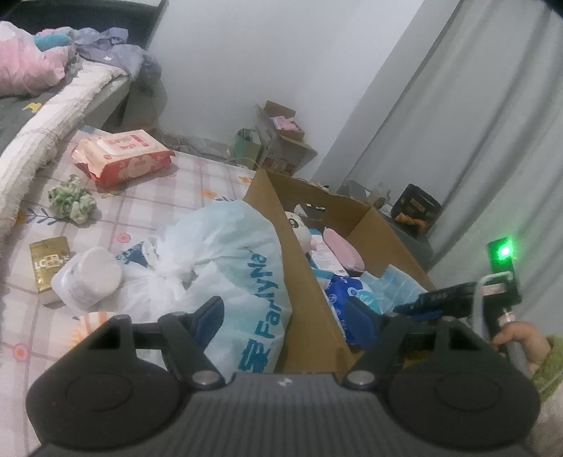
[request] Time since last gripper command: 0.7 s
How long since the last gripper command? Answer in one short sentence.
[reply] It has been 0.7 s.
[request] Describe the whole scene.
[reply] A patterned surface, perhaps a bed or mat, holds a large pale plastic bag, several small packages and a long open box full of assorted items. More boxes and piled fabric sit in the background near a pale wall. Dark gripper parts fill the bottom edge, and a hand holds a device with a lit end at the right.
[request] I'd like to know how much farther the red wipes pack at (123, 158) is than the spot at (229, 253) from where the camera is.
[reply] approx. 126 mm
[request] is the white wrapped pack at (88, 278) further away than 100 mm from cam
Answer yes or no.
[reply] yes
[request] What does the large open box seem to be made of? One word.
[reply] Cardboard
[request] In this picture, how far from the camera is the cardboard box at (310, 281)?
[reply] approx. 269 mm
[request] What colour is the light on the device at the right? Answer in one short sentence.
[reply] The light is green.
[request] How far apart, point to point, are the cardboard box at (310, 281) and the green scrunchie at (70, 204)?
[reply] approx. 341 mm
